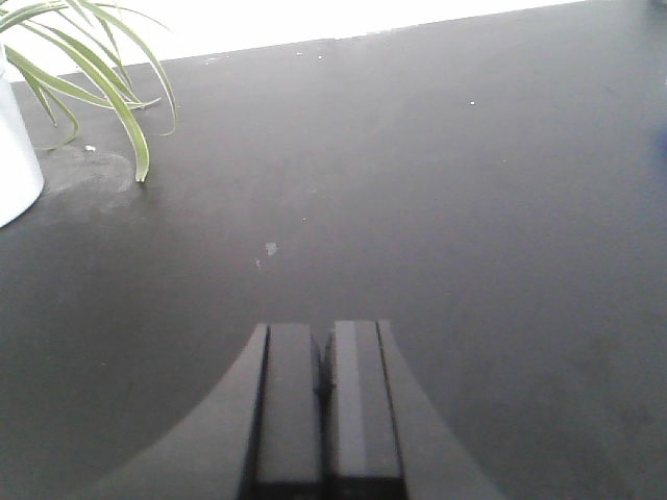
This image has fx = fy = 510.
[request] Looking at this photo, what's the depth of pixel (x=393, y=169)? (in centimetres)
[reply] 42.8cm.
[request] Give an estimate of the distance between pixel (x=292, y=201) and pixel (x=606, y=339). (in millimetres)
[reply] 235mm.
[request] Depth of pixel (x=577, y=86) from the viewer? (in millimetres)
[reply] 507mm.
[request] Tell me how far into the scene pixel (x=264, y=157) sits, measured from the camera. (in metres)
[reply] 0.477m.
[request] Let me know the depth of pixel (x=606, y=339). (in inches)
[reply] 10.4in.
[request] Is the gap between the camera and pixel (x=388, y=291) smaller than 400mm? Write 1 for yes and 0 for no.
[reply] 1
